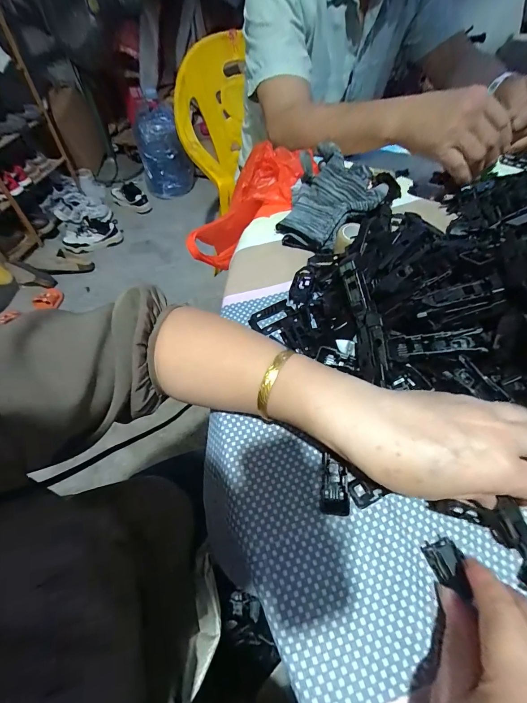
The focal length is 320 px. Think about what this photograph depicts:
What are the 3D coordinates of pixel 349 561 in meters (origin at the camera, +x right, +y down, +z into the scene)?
(0.055, 0.136, 0.210)

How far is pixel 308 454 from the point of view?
0.816 ft

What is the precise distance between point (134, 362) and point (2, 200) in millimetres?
2009

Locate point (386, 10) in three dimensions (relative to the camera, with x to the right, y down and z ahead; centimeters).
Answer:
(24.6, -68.1, 64.7)

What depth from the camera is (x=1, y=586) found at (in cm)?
18.0

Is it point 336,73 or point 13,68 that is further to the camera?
point 13,68

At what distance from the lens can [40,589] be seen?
0.200 meters

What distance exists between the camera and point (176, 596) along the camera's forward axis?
392mm

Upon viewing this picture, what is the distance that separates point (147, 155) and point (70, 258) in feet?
2.874

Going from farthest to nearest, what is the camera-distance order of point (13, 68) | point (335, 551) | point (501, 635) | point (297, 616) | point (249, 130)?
point (13, 68)
point (249, 130)
point (335, 551)
point (297, 616)
point (501, 635)

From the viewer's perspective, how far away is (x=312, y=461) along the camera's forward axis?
0.807 feet

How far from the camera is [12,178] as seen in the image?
1.625m

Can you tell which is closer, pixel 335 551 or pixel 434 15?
pixel 335 551

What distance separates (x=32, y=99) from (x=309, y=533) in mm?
2480

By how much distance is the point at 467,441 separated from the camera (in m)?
0.174

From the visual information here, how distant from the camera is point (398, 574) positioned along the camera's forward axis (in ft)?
0.663

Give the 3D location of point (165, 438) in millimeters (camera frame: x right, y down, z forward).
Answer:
(-340, 303, 1127)

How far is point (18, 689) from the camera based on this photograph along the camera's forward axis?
175 millimetres

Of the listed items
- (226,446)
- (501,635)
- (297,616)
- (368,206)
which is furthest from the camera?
(368,206)

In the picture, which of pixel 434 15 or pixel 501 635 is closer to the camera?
pixel 501 635

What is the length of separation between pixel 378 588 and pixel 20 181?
2189mm

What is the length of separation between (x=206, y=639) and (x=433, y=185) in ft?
2.116

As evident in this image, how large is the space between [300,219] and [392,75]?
674mm
